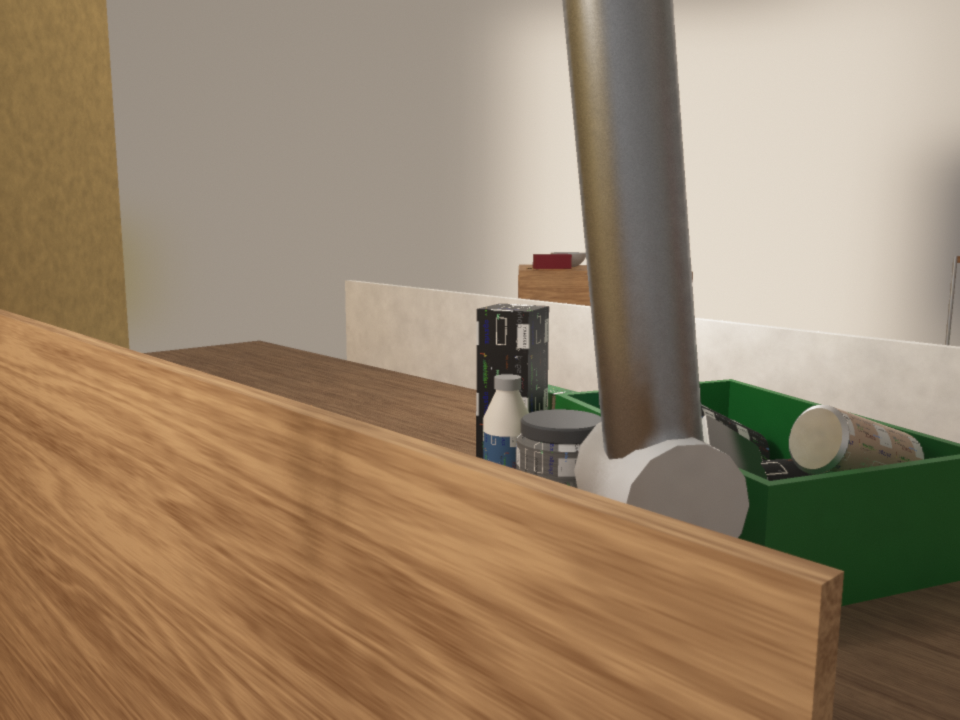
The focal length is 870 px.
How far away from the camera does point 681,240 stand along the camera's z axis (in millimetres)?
622

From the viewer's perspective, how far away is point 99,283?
5.240 meters

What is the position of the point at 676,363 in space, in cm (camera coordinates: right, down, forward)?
(14.3, 0.3, 63.1)

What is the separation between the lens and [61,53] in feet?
15.685

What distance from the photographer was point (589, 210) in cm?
62.9

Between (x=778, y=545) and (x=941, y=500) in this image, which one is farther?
(x=941, y=500)

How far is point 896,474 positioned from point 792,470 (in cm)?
17.5

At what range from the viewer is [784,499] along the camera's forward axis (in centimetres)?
71.3

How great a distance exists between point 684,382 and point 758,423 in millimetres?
498

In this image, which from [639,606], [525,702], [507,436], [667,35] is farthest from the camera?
[507,436]

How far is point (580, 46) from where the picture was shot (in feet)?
1.970

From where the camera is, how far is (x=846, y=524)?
744 millimetres

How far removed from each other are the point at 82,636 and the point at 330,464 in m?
0.700

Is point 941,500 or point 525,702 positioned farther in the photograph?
point 941,500

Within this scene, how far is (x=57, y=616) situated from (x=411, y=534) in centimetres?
86.6

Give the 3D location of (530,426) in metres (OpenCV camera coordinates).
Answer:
(0.046, 0.061, 0.794)

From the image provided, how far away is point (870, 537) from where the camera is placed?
758 millimetres

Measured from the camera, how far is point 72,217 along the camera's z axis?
193.64 inches

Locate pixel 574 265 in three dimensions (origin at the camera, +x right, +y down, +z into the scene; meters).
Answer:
(0.327, -0.327, 3.002)

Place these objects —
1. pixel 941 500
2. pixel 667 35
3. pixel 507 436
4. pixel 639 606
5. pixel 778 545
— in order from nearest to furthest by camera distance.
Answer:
pixel 639 606, pixel 667 35, pixel 778 545, pixel 941 500, pixel 507 436

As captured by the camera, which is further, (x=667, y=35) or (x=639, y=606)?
(x=667, y=35)

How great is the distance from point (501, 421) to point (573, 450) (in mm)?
193

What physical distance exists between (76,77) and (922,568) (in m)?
5.269
